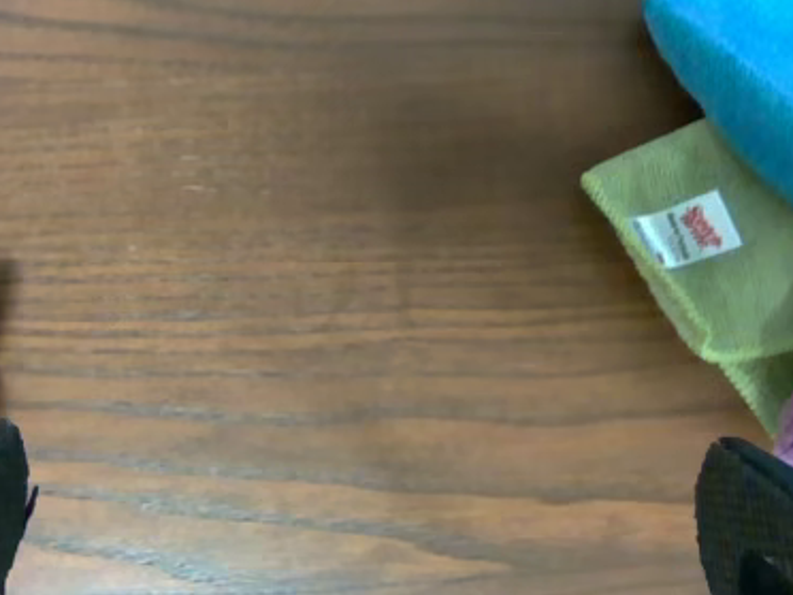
end effector lateral offset to the cloth at (770,301) (cm):
right 14.2
the cloth at (770,301) along-axis offset from the fingertips (cm):
13.6
left or right from the jaws to the white tag:
right
fingertip approach distance the white tag (cm):
14.8
